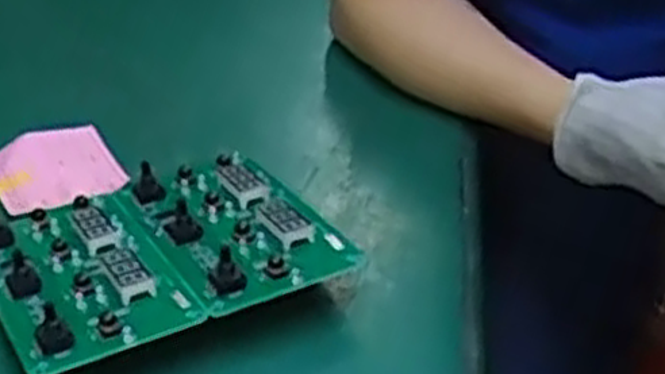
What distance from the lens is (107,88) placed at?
807 mm

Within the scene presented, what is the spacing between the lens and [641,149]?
2.233ft

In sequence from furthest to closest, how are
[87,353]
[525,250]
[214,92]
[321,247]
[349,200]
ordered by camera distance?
[525,250]
[214,92]
[349,200]
[321,247]
[87,353]

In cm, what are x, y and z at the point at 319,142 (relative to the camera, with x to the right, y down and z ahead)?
(-1.0, -3.2, 76.5)

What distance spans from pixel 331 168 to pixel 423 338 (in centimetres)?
18.5

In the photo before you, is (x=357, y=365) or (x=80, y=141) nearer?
(x=357, y=365)

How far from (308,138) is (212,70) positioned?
0.10 meters

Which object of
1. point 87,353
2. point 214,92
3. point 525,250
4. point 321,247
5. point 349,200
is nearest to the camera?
point 87,353

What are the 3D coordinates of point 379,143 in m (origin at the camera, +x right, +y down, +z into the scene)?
(0.033, -0.031, 0.764)

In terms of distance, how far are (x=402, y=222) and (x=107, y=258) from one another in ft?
0.65

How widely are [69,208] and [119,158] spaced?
8.8cm

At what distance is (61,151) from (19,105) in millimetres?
84

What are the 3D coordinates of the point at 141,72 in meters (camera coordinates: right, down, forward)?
(-0.149, -0.090, 0.814)

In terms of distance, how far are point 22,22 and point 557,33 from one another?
0.47 meters

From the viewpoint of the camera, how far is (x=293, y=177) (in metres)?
0.75

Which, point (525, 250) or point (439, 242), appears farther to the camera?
point (525, 250)

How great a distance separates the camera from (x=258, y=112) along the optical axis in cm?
78.1

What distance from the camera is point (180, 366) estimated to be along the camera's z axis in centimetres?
55.8

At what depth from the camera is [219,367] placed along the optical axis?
22.15 inches

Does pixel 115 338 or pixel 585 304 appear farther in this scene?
pixel 585 304

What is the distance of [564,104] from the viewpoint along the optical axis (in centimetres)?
72.0

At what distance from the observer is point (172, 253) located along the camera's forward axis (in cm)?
61.9

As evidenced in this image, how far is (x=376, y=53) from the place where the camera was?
836 mm
